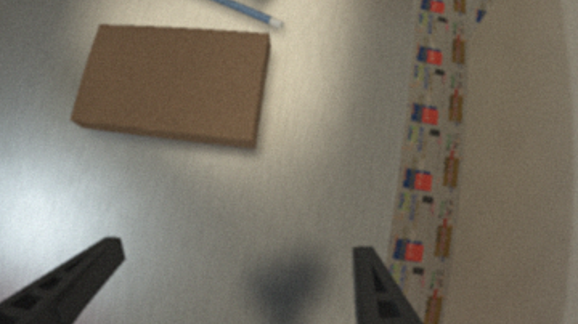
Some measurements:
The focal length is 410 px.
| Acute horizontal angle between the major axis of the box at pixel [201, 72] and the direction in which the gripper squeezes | 5° |
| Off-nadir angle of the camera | 13° |
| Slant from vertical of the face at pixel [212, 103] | 90° |
